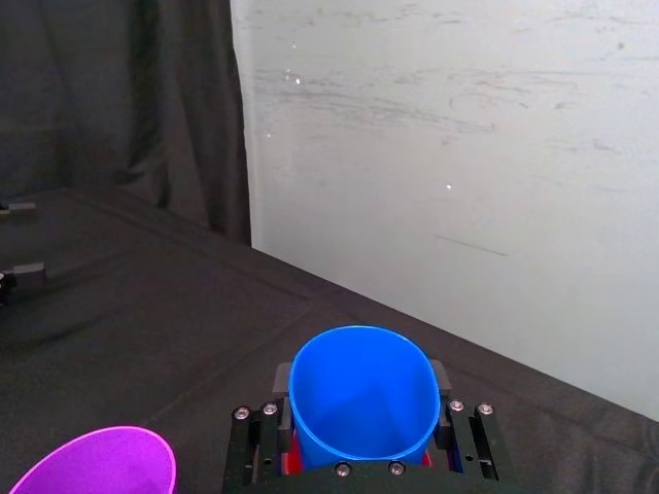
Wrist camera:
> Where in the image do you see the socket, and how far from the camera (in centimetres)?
I can't spot any socket.
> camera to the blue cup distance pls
It's about 19.0 centimetres away.
